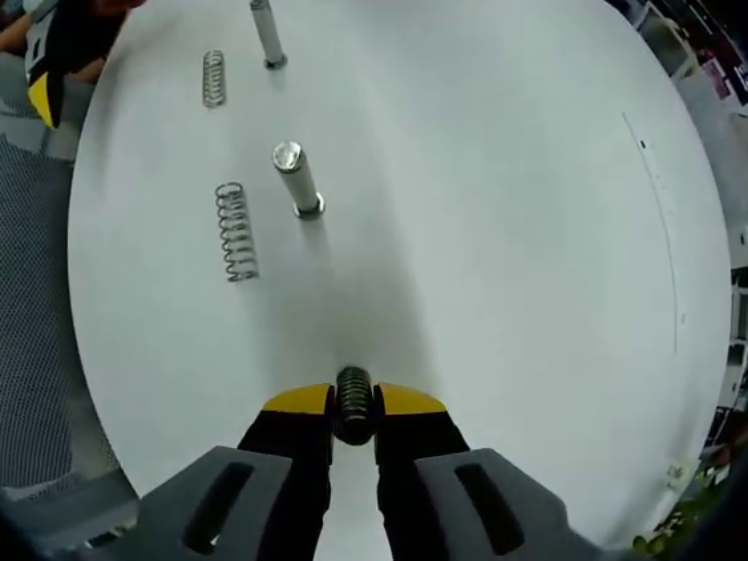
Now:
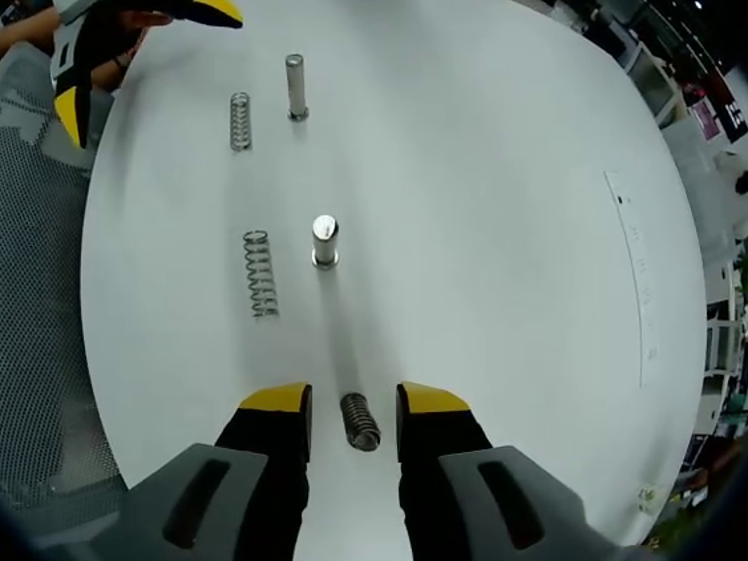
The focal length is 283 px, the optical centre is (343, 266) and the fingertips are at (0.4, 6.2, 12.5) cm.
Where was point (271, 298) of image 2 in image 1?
[248, 258]
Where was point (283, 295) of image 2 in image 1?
[264, 254]
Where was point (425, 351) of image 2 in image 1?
[435, 311]
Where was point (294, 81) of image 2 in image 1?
[263, 26]
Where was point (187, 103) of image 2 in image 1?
[165, 74]
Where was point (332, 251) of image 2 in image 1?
[314, 196]
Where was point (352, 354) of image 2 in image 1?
[347, 318]
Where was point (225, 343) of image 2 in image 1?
[204, 316]
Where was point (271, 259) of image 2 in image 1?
[249, 215]
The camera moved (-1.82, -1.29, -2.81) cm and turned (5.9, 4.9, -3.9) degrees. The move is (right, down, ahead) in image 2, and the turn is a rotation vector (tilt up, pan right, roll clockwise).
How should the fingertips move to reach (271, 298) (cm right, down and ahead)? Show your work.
Same point in image 1: (248, 258)
Lens distortion: small
With the camera's turn undone = (248, 258) rotated by (-5.9, -4.9, 3.9) degrees = (220, 280)
Disparity in x = 220 - 271 = -51 px
Pixels from centre = 220 - 343 = -123 px
Depth = (focal length * move right - pixels from centre * move ahead) / disparity = (283 * (-1.82) - (-123) * (-2.81)) / (-51) = (-515.06 - 345.63) / (-51) = -860.69 / (-51) = 16.9 cm
Right of the camera = (x - centre x) * depth / focal length = (271 - 343) * 16.9 / 283 = -4.3 cm
Down from the camera = (y - centre y) * depth / focal length = (298 - 266) * 16.9 / 283 = 1.9 cm
Offset = (right, down, depth) - fingertips = (-4.3, 1.9, 16.9) - (0.4, 6.2, 12.5) = (-4.7, -4.3, 4.4) cm
Would the fingertips close on that exact spot? no
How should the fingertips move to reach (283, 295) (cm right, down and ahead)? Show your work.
Same point in image 1: (264, 254)
Lens distortion: small
With the camera's turn undone = (264, 254) rotated by (-5.9, -4.9, 3.9) degrees = (237, 277)
Disparity in x = 237 - 283 = -46 px
Pixels from centre = 237 - 343 = -106 px
Depth = (focal length * move right - pixels from centre * move ahead) / disparity = (283 * (-1.82) - (-106) * (-2.81)) / (-46) = (-515.06 - 297.86) / (-46) = -812.92 / (-46) = 17.7 cm
Right of the camera = (x - centre x) * depth / focal length = (283 - 343) * 17.7 / 283 = -3.8 cm
Down from the camera = (y - centre y) * depth / focal length = (295 - 266) * 17.7 / 283 = 1.8 cm
Offset = (right, down, depth) - fingertips = (-3.8, 1.8, 17.7) - (0.4, 6.2, 12.5) = (-4.2, -4.4, 5.2) cm
Would the fingertips close on that exact spot? no
